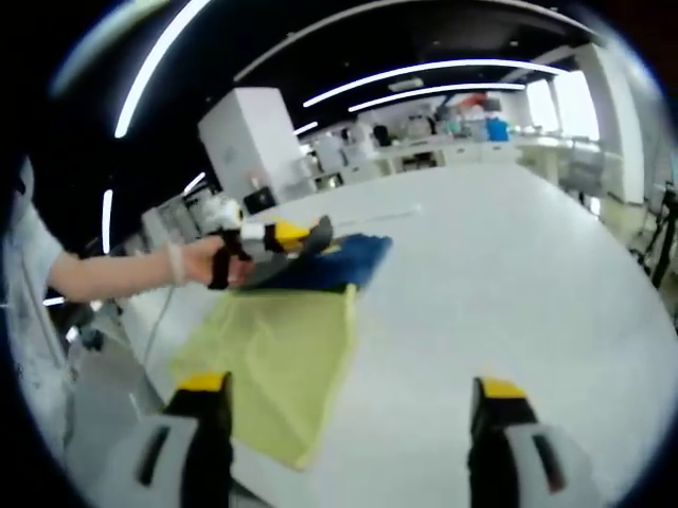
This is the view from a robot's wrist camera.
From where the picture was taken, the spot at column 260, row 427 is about 0.18m away.
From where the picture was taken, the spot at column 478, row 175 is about 0.65m away.
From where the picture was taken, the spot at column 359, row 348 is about 0.24m away.
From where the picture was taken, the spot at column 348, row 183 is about 2.45m away.
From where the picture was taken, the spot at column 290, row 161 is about 2.97m away.
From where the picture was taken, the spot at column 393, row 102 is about 4.85m away.
